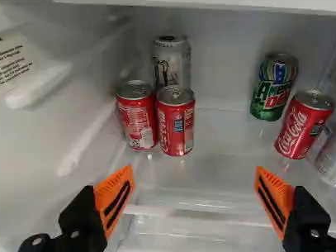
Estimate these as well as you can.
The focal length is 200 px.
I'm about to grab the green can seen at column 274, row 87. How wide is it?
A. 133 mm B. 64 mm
B

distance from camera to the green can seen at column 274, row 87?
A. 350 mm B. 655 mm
A

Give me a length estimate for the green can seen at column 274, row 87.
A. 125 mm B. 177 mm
A

